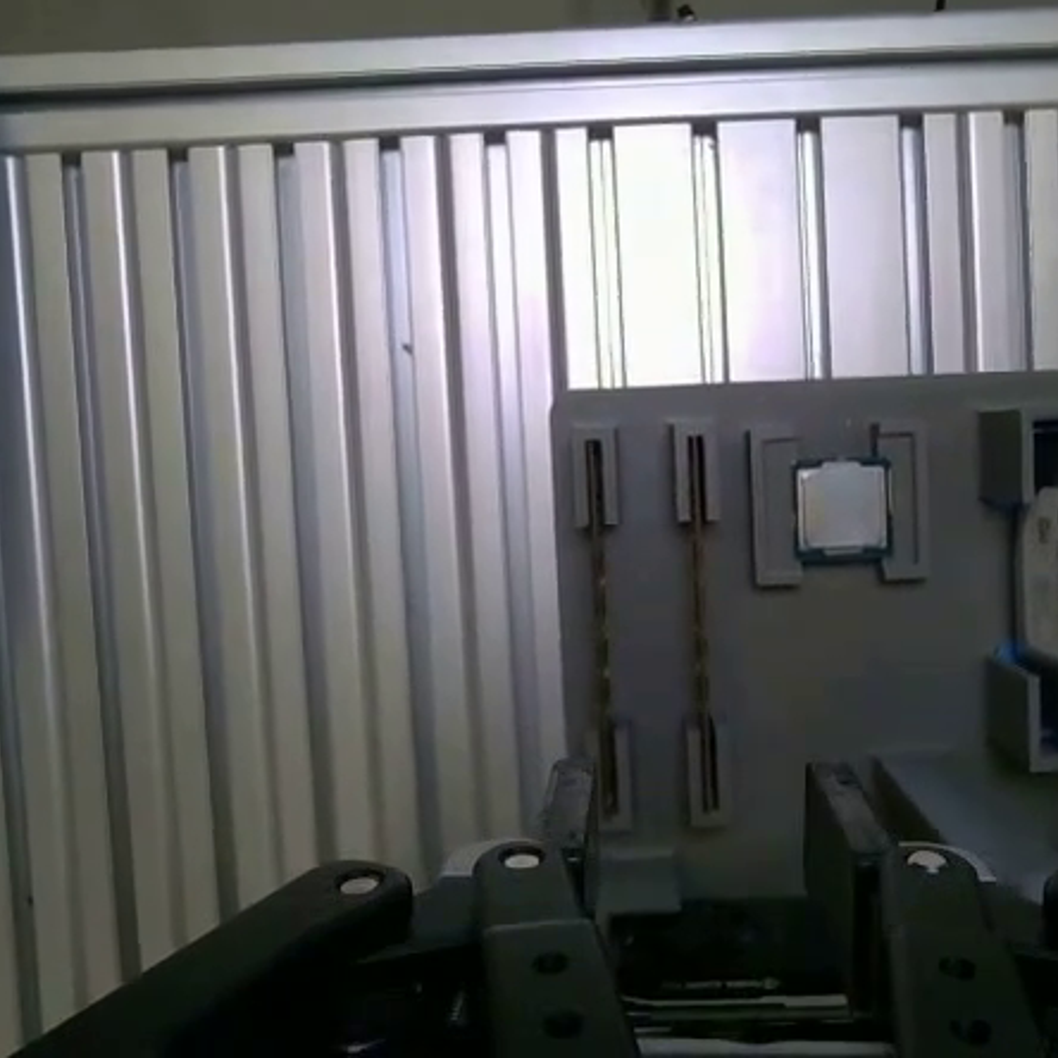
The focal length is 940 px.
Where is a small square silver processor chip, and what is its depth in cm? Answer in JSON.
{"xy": [842, 492], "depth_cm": 34.2}
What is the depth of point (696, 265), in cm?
35.7
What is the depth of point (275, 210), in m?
0.354
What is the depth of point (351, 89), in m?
0.353
